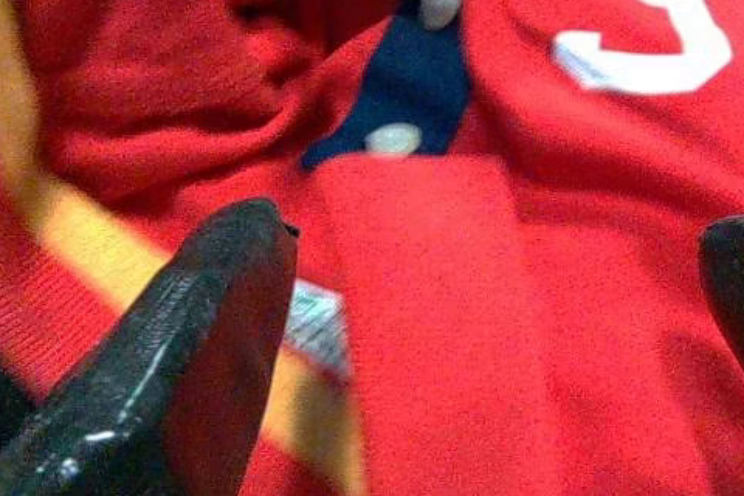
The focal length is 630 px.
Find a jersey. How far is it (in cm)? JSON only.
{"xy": [504, 169], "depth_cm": 15.5}
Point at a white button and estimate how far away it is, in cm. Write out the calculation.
Pixel: (397, 138)
Endpoints: (366, 139), (420, 139)
Size in the image = 420 - 366 = 54 px
Physical size ~ 1.4 cm
Depth = focal length * physical size / size in the image = 630 * 1.4 / 54 = 16.3 cm
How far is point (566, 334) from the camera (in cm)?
11.7
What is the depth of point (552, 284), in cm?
12.7
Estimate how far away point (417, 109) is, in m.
0.160
